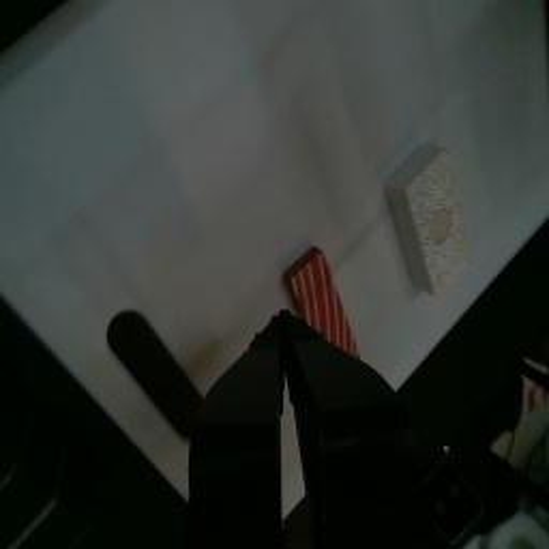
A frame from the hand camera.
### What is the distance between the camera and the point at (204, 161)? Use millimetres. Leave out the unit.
181

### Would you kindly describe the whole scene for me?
This is a dim view from a gripper, whose dark jaws reach up from the bottom of the photo over a pale surface. A striped piece lies just beyond the jaws, with a dark, round-ended object to the left and a speckled block to the right. The areas around the surface are mostly in shadow.

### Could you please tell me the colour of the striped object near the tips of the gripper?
It is red with paler, whitish stripes.

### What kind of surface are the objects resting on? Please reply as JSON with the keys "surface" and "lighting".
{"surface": "flat, pale white or grey surface", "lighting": "dim"}

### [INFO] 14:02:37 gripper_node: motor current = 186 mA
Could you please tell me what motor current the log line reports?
186 mA

